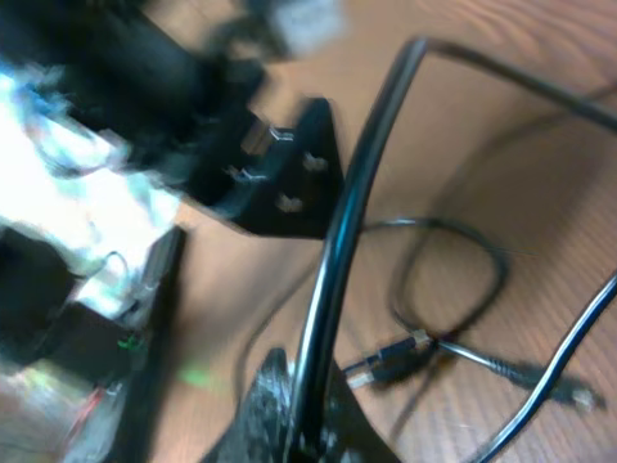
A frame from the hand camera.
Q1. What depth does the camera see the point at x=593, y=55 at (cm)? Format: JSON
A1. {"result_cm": 27.6}

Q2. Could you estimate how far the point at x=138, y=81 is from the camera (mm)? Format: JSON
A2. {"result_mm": 163}

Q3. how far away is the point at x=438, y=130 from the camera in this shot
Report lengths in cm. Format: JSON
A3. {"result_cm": 33.2}

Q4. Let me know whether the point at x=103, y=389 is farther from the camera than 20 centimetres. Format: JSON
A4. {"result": true}

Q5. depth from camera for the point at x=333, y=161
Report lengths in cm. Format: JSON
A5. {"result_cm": 18.4}

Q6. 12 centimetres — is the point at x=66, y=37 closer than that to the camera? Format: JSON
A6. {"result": false}

